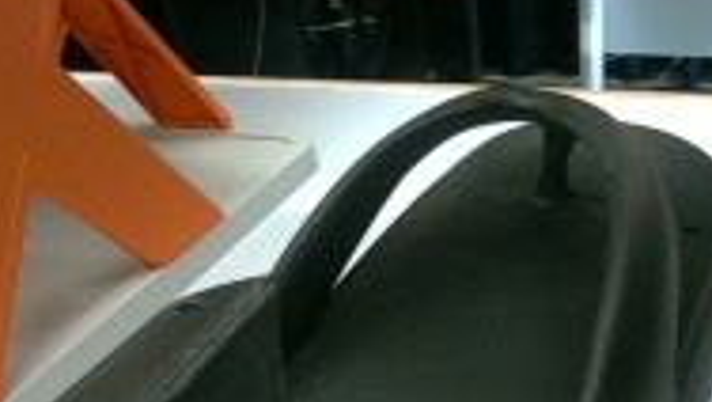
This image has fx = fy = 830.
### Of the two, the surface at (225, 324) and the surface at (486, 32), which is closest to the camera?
the surface at (225, 324)

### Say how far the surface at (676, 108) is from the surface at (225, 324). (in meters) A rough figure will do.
approximately 0.35 m

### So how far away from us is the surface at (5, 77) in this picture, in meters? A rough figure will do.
approximately 0.23 m

